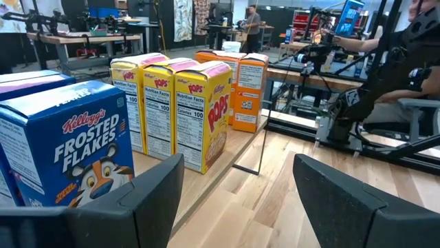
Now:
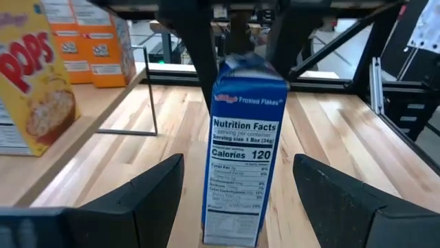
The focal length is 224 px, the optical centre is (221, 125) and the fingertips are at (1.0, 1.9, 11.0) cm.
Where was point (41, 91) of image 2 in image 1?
[216, 132]
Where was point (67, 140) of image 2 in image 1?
[217, 167]
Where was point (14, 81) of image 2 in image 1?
[210, 125]
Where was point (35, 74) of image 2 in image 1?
[218, 120]
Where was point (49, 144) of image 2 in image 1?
[209, 167]
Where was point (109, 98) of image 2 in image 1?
[243, 140]
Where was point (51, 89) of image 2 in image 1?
[220, 131]
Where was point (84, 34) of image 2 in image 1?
[239, 92]
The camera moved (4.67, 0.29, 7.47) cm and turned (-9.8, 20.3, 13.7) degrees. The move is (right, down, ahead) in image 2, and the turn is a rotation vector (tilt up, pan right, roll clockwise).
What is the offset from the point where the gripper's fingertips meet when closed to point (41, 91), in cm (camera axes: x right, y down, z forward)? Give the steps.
Same point in image 1: (216, 132)
Lens distortion: small
With the camera's turn undone = (216, 132) rotated by (9.8, -20.3, -13.7) degrees = (130, 104)
Disparity in x = 130 - 41 = 89 px
Pixels from centre = 130 - 221 = -91 px
Depth = (focal length * move right - pixels from centre * move ahead) / disparity = (224 * 4.67 - (-91) * 7.47) / 89 = (1046.08 - (-679.77)) / 89 = 1725.85 / 89 = 19.4 cm
Right of the camera ≈ -15.8 cm
Down from the camera ≈ -3.0 cm
Offset = (right, down, depth) - fingertips = (-15.8, -3.0, 19.4) - (1.0, 1.9, 11.0) = (-16.8, -4.9, 8.4) cm
Between the fingers? no
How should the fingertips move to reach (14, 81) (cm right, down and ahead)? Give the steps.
Same point in image 1: (210, 125)
Lens distortion: small
With the camera's turn undone = (210, 125) rotated by (9.8, -20.3, -13.7) degrees = (121, 98)
Disparity in x = 121 - 14 = 107 px
Pixels from centre = 121 - 221 = -100 px
Depth = (focal length * move right - pixels from centre * move ahead) / disparity = (224 * 4.67 - (-100) * 7.47) / 107 = (1046.08 - (-747)) / 107 = 1793.08 / 107 = 16.8 cm
Right of the camera ≈ -15.7 cm
Down from the camera ≈ -3.4 cm
Offset = (right, down, depth) - fingertips = (-15.7, -3.4, 16.8) - (1.0, 1.9, 11.0) = (-16.7, -5.3, 5.8) cm
Between the fingers? no
